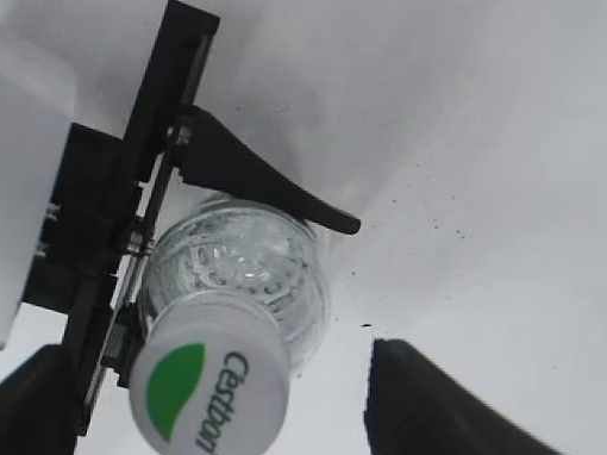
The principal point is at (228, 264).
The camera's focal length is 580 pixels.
With x right, y down, z forward as the camera axes, give the position of the bottle relative to the gripper's fingertips in centimeters.
0.2, -1.8, 0.0
